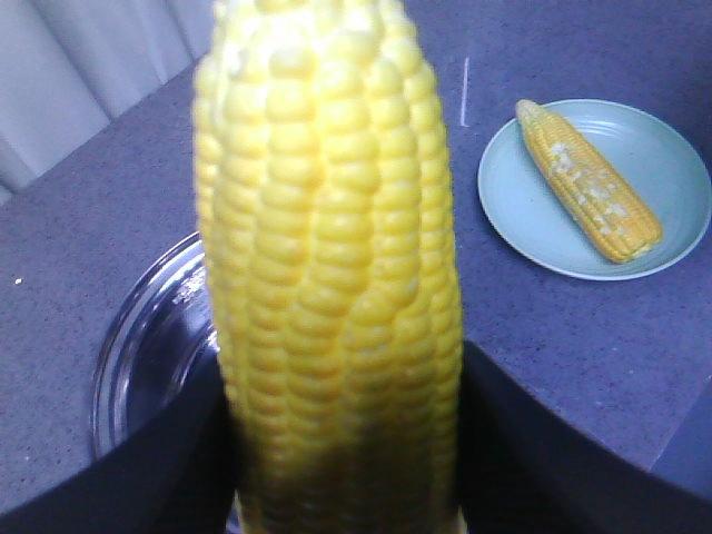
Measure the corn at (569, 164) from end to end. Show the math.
Physical size ≈ 17.9 cm
Endpoints: (518, 102), (643, 252)
Apparent size = sqrt((643 - 518)^2 + (252 - 102)^2) = 195 px
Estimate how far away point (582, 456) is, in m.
0.076
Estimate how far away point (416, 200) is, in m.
0.085
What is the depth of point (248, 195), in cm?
8.1
